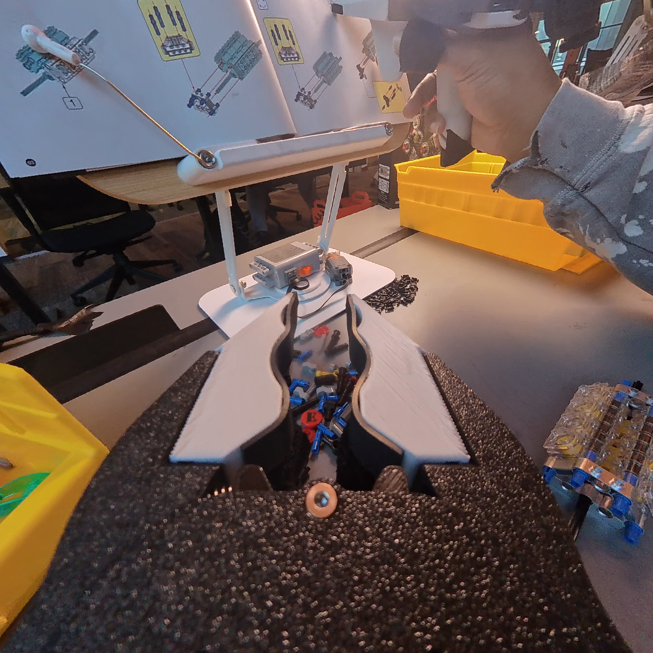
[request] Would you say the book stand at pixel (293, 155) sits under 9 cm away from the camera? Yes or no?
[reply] no
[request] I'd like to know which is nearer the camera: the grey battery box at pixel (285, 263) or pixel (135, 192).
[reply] pixel (135, 192)
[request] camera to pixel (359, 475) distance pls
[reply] about 17.2 cm
